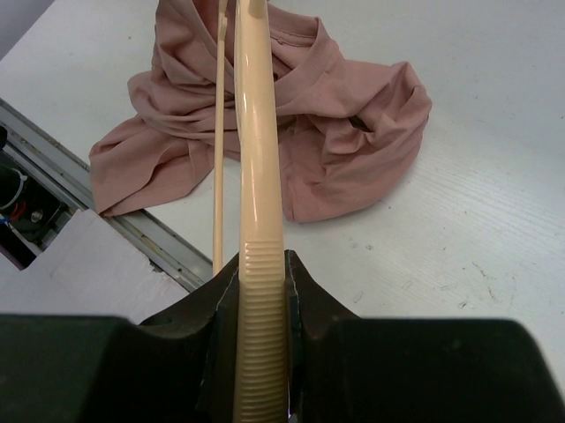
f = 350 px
* **viewer distance to the point at [242, 395]:** 0.095 metres.
* **the point at [144, 163] depth from viewpoint:** 0.461 metres.
* **measured depth of the point at [205, 115]:** 0.403 metres.
* **estimated depth of the point at [88, 329]:** 0.033 metres.
